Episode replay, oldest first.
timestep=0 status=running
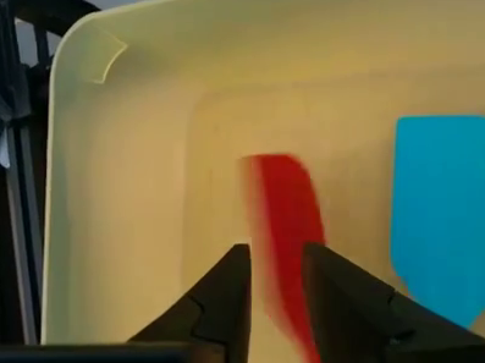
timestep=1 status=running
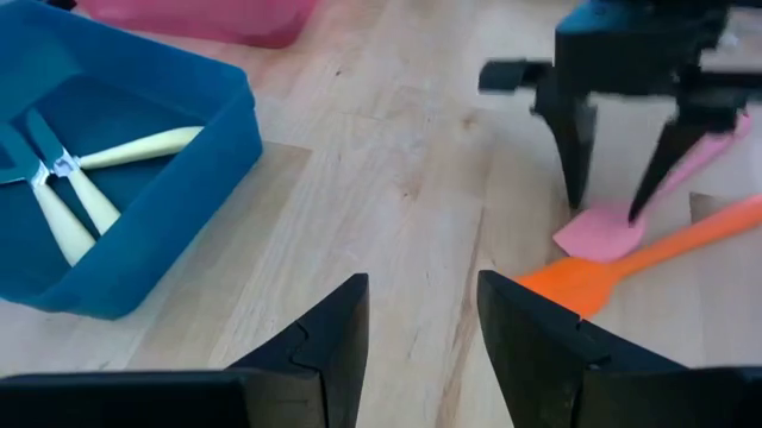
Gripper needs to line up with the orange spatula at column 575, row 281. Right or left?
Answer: right
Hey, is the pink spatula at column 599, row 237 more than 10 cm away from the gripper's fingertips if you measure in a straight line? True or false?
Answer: true
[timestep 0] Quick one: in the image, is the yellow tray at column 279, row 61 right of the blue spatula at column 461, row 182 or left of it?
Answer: left
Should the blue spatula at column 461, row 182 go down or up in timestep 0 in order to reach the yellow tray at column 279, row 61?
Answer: up
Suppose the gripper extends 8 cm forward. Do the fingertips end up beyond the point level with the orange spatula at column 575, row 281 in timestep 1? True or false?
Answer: false
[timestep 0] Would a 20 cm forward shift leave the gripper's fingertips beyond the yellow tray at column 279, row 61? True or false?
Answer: true
